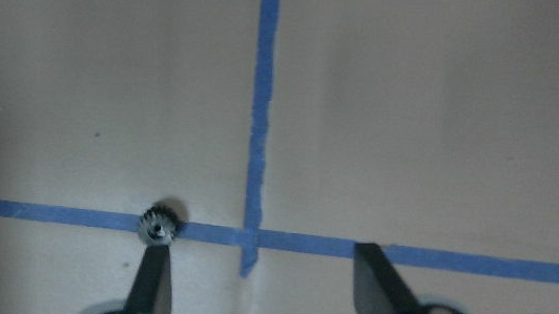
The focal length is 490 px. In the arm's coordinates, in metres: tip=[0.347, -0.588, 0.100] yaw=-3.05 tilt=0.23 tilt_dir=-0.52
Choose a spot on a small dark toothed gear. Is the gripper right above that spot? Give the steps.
Small dark toothed gear: at (158, 224)
Going straight down, the gripper lands at: (284, 204)
Offset right in the picture ≈ -0.070 m
Offset up in the picture ≈ -0.012 m
Picture right, in the arm's axes = (cos(yaw), sin(yaw)) = (cos(-3.05), sin(-3.05)) = (-0.996, -0.091)
Picture up, in the arm's axes = (-sin(yaw), cos(yaw)) = (0.091, -0.996)
Move = offset right · picture right + offset up · picture up = -0.070 · (-0.996, -0.091) + (-0.012) · (0.091, -0.996) = (0.069, 0.018) m
Target = tip + move = (0.347, -0.588) + (0.069, 0.018) = (0.416, -0.570) m
Length of the move = √(0.069² + 0.018²) = 0.071 m
Lined up (within 0.02 m)? 0.071 ≥ 0.02, so no
